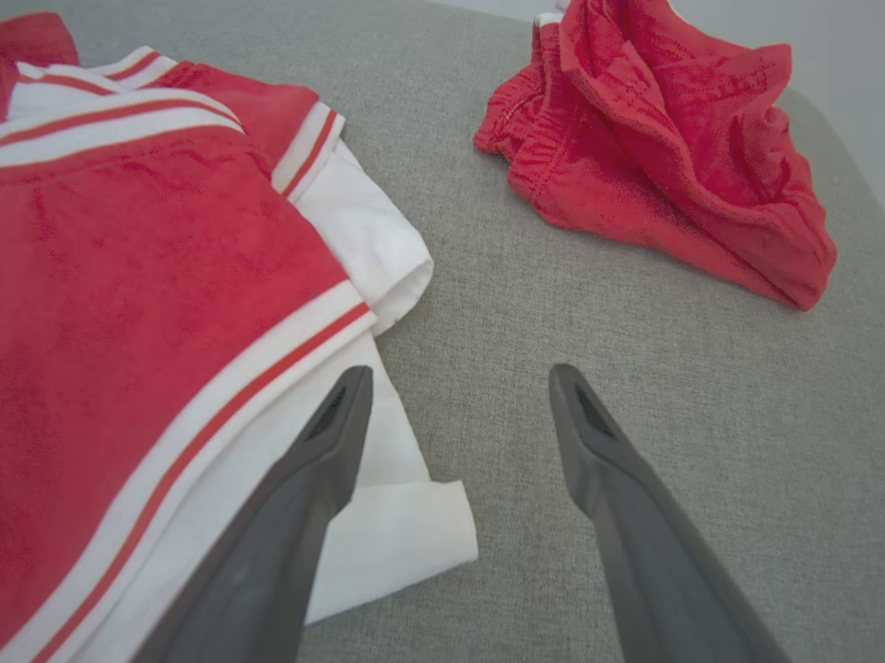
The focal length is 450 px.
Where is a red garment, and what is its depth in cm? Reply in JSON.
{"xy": [636, 122], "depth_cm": 16.4}
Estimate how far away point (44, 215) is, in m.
0.117
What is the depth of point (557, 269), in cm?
19.1
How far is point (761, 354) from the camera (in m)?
0.191
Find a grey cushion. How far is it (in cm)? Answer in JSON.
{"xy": [800, 415], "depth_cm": 18.0}
